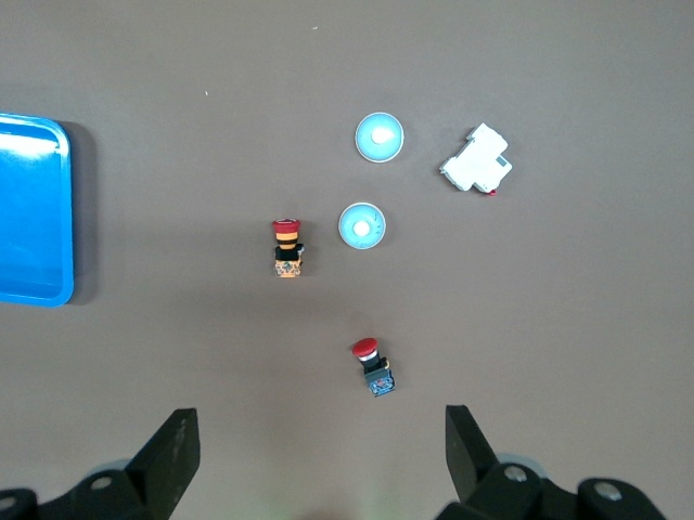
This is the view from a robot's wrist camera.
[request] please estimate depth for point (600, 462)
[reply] approx. 25.0 in
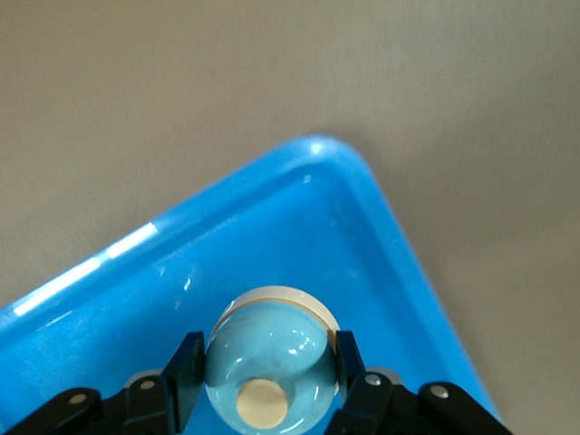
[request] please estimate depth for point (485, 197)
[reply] approx. 9.1 in
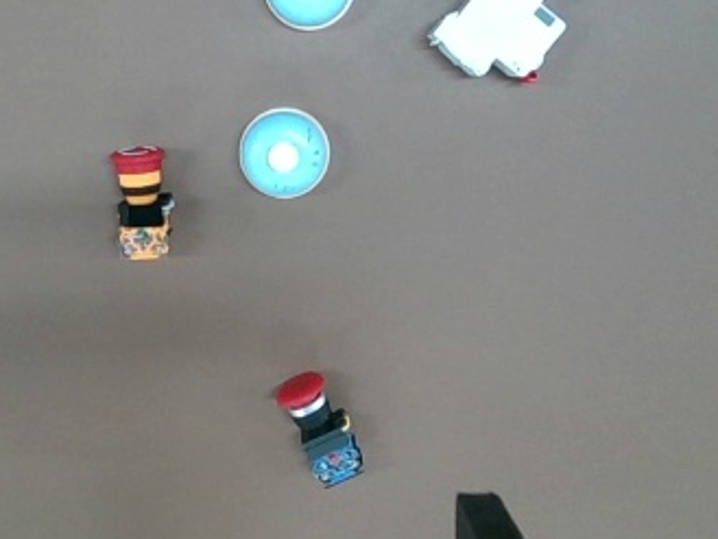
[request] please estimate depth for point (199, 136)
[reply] approx. 23.5 in
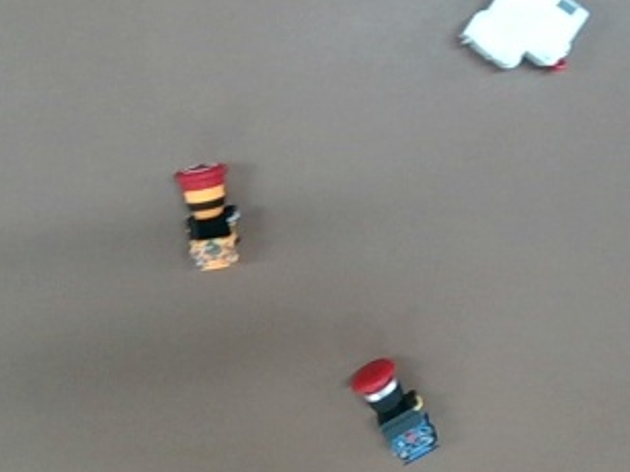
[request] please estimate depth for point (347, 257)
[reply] approx. 24.6 in
